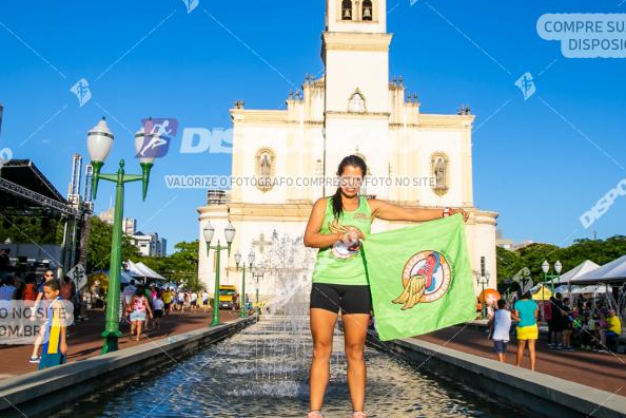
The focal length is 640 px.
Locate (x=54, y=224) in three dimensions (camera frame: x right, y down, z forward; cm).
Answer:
(-1623, 95, 4026)

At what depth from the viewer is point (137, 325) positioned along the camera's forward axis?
16181mm

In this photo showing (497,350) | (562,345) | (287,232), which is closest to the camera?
(497,350)

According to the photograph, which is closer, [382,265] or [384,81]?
[382,265]

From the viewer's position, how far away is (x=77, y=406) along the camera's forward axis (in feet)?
21.1

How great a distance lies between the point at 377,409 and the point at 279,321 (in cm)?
2525

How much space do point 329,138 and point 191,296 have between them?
54.0ft

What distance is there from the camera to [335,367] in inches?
459

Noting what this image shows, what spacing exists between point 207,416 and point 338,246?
2.74 meters

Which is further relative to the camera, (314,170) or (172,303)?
(314,170)

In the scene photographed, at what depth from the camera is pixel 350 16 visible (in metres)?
43.5

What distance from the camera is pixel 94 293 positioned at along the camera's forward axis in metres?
41.4

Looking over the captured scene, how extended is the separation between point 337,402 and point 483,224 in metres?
46.3

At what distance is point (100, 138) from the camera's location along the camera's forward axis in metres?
10.3

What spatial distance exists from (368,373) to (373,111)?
34.7 m

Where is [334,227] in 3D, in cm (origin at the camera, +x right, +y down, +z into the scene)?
(15, 12, 437)

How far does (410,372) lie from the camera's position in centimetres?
1060

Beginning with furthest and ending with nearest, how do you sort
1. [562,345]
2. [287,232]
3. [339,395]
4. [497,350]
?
[287,232]
[562,345]
[497,350]
[339,395]

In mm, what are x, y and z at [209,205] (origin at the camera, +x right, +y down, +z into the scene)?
(-8435, -319, 52233)

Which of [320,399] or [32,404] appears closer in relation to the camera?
[320,399]

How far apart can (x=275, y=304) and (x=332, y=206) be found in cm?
4016

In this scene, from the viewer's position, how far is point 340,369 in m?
11.2

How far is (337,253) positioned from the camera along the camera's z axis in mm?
4297
